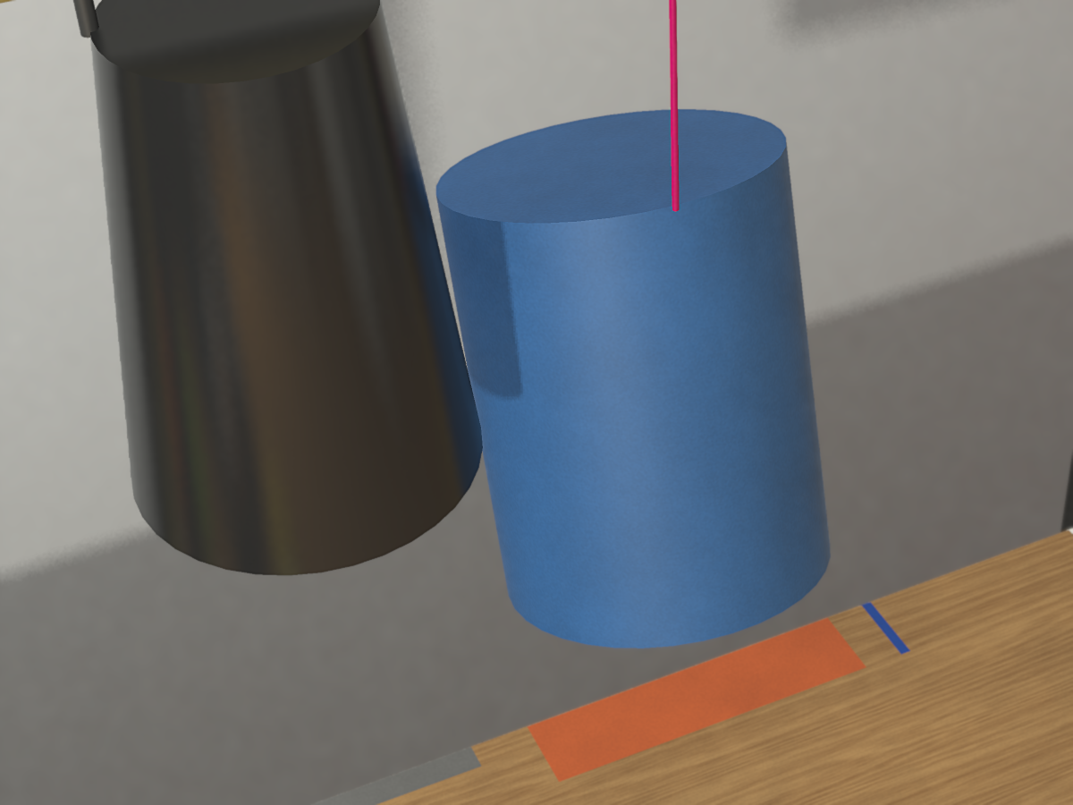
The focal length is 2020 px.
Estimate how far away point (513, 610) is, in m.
1.16
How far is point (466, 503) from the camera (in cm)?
109.9
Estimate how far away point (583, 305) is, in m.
0.43
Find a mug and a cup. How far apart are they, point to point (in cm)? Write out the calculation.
Mug: pixel (640, 374), depth ≈ 43.4 cm
Cup: pixel (276, 284), depth ≈ 35.8 cm
Difference across the image ≈ 7.0 cm
Depth difference = 43.4 - 35.8 = 7.6 cm
Distance = √(difference across the image² + depth difference²) = √(7.0² + 7.6²) = 10.3 cm
